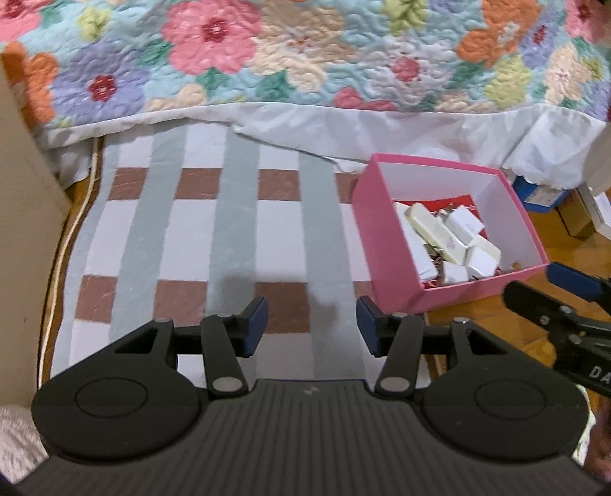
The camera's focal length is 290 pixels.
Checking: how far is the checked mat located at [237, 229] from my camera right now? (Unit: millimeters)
The checked mat located at [237, 229] sits about 405 millimeters away.

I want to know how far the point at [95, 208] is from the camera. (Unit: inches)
15.0 inches from the camera.

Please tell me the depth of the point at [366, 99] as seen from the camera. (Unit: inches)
16.2 inches, roughly.

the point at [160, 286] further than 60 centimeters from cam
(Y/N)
N.

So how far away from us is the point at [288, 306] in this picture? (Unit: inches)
Somewhere near 14.1 inches.

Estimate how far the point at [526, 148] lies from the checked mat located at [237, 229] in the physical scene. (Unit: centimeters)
roughly 61.2 centimeters

